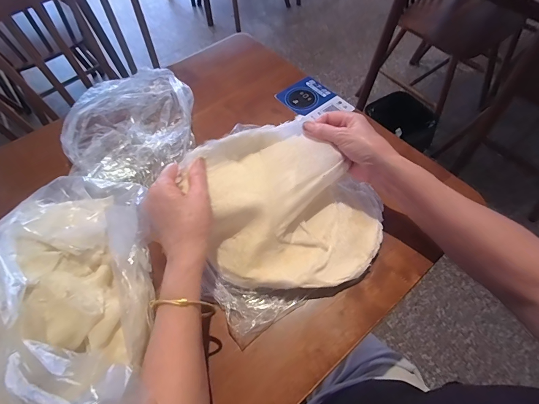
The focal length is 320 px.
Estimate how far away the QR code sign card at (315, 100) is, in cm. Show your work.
Endpoints: (275, 95), (354, 109)
True size: about 14.5 cm
Size in pixels = sqrt((354 - 275)^2 + (109 - 95)^2) = 80 px
Depth = focal length * true size / size in pixels = 320 * 14.5 / 80 = 58.0 cm
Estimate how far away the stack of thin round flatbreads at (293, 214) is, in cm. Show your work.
Endpoints: (180, 162), (379, 246)
True size: about 27.6 cm
Size in pixels = sqrt((379 - 180)^2 + (246 - 162)^2) = 216 px
Depth = focal length * true size / size in pixels = 320 * 27.6 / 216 = 40.9 cm
